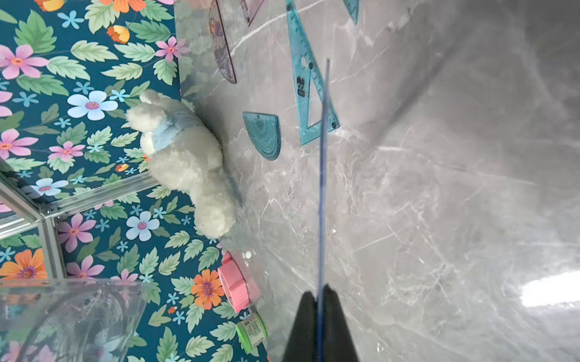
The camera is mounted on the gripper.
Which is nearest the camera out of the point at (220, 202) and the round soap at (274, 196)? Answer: Can't see any round soap
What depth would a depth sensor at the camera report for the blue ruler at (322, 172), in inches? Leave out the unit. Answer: 10.2
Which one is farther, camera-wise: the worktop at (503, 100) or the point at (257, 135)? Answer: point at (257, 135)
